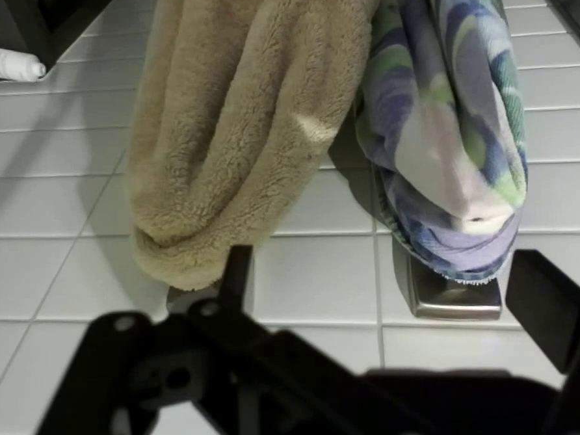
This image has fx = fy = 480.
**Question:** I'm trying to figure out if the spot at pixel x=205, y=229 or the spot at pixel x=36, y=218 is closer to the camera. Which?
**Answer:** The spot at pixel x=205, y=229 sits closer.

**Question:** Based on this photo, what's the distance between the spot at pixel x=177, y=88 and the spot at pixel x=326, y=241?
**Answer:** Straight line: 14.4 centimetres.

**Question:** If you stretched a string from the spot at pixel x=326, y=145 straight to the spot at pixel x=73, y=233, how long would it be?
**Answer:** It comes to 22.1 centimetres.

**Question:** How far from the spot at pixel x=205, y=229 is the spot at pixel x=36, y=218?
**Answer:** Estimated: 21.6 centimetres.

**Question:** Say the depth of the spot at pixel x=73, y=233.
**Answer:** About 37.6 centimetres.

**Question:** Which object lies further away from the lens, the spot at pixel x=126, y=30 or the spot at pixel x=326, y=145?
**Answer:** Probably the spot at pixel x=126, y=30.

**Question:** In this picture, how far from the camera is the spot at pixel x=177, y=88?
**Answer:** Depth: 27.8 centimetres.

